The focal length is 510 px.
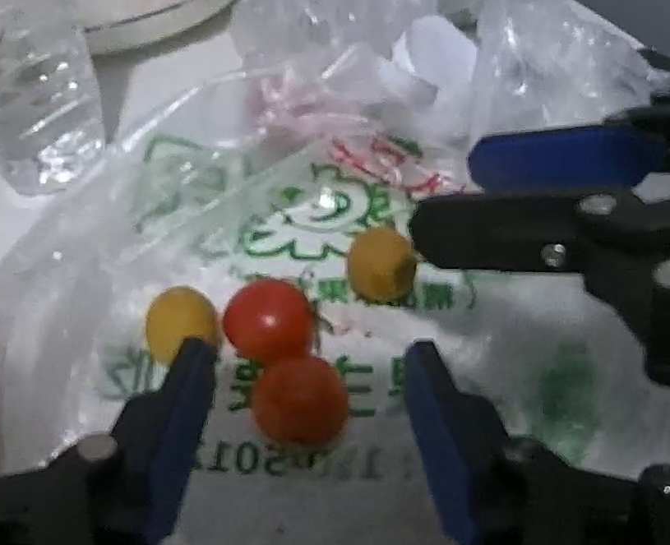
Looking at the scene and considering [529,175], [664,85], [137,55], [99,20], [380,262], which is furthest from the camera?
[137,55]

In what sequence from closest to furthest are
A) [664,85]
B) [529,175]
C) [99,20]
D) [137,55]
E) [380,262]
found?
[529,175]
[380,262]
[664,85]
[99,20]
[137,55]

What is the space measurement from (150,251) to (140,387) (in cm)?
5.0

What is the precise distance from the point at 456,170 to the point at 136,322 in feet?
0.431

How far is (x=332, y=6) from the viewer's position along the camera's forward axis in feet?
0.597

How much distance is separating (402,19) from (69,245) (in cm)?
15.1

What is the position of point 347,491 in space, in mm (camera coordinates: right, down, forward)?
(4, 66, 141)

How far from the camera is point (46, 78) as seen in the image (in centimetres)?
17.3

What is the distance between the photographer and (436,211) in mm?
118

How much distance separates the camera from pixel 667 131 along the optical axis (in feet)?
0.372

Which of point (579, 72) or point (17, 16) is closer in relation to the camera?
point (17, 16)

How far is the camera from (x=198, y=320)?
15.4cm

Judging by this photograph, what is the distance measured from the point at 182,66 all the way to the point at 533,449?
279mm

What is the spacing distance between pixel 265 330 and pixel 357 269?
0.126 feet

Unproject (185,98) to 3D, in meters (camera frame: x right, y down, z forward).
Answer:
(-0.055, -0.064, 0.173)

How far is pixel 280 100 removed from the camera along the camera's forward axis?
0.174m

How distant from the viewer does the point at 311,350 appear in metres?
0.161

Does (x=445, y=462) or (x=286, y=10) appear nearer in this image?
(x=445, y=462)

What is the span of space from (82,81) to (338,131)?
0.395 ft

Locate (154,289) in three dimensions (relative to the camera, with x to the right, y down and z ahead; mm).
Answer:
(-65, 7, 175)

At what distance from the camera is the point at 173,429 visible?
0.293 ft

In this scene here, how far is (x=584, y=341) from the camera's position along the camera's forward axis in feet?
0.554

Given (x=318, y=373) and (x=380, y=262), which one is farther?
(x=380, y=262)
